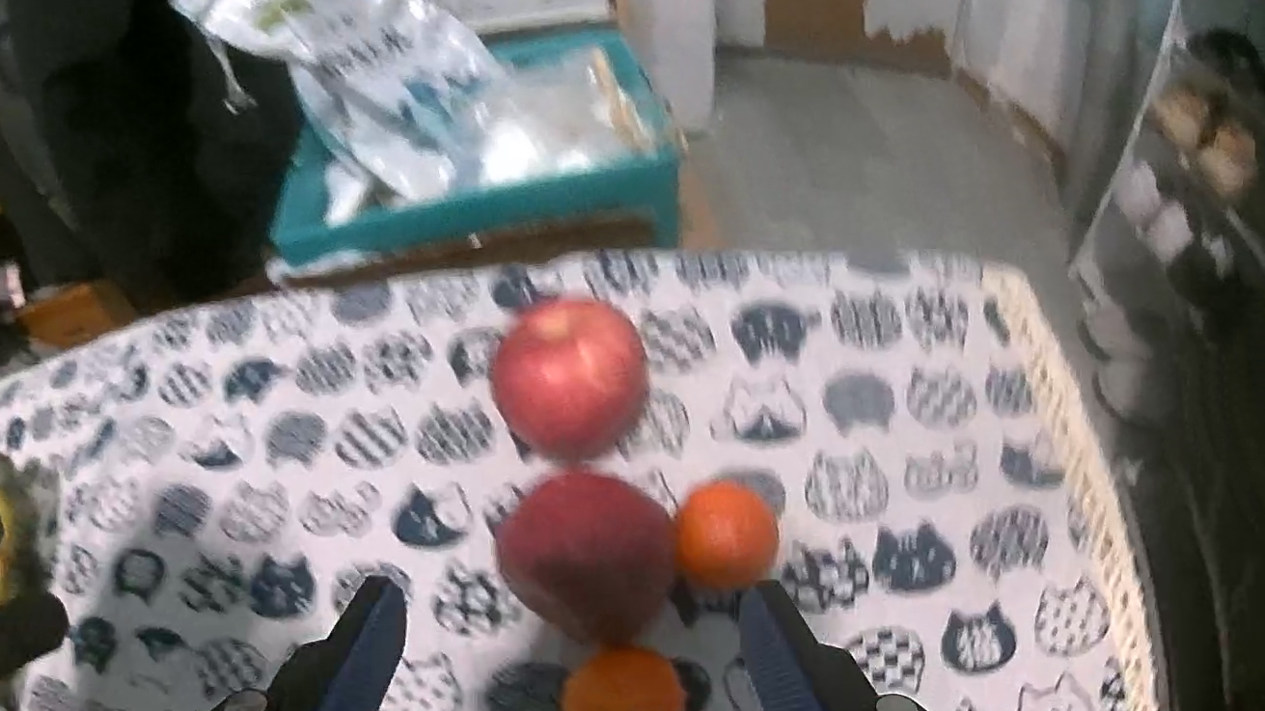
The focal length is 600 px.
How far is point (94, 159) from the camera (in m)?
0.415
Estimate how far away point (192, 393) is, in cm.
32.7
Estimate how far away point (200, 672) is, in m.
0.243
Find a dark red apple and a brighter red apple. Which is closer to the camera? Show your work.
Dark red apple: at (588, 554), depth ≈ 20.6 cm
Brighter red apple: at (570, 377), depth ≈ 24.3 cm
Compare the depths: 20.6 < 24.3
Answer: dark red apple
